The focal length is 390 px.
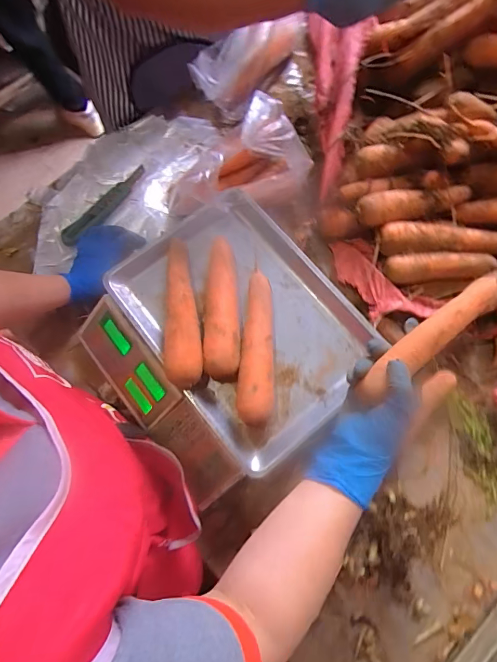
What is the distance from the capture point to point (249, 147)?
0.577 m

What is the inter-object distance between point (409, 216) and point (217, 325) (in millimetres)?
356

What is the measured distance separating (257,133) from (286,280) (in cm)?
21.3

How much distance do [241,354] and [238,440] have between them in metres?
0.107

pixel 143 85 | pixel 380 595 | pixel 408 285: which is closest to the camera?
pixel 380 595

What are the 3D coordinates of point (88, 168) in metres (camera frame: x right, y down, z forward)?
(-0.286, -0.290, 0.699)

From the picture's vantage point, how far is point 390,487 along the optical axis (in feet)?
1.822

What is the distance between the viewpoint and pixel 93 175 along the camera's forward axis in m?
0.698

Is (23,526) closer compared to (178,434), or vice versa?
(23,526)

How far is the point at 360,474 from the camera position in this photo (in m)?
0.380

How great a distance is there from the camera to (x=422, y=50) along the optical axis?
0.654 m

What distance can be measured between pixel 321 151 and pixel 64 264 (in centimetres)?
49.1

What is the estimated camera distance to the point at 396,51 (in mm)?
657

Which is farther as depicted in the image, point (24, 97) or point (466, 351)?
point (24, 97)

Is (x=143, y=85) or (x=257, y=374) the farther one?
(x=143, y=85)

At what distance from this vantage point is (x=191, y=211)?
0.569 m

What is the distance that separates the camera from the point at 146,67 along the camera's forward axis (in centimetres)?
67.5

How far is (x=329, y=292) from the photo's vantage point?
54.6 centimetres

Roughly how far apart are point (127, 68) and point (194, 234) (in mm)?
364

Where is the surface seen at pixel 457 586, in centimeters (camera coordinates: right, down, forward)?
(28.0, 34.4, 52.7)

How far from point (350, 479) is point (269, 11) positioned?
0.556m

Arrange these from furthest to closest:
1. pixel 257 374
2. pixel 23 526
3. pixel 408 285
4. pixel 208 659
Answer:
pixel 408 285
pixel 257 374
pixel 208 659
pixel 23 526

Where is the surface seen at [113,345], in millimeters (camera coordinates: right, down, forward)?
(-196, 21, 569)
